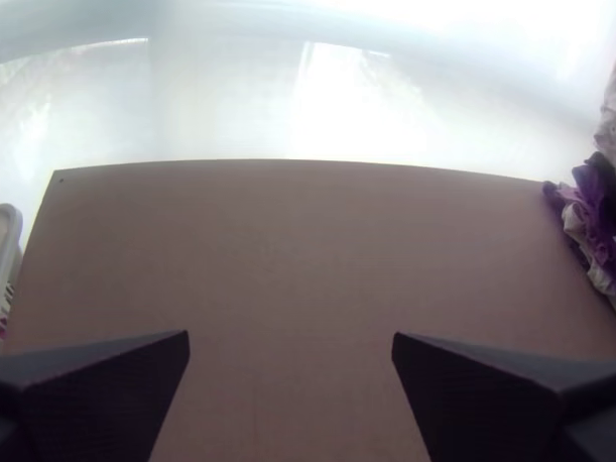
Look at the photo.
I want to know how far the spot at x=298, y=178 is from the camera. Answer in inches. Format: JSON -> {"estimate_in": 20.5}
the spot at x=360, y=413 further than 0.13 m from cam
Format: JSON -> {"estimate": true}
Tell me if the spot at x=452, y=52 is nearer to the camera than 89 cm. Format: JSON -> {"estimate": true}
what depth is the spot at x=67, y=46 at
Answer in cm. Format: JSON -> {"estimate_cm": 40.9}
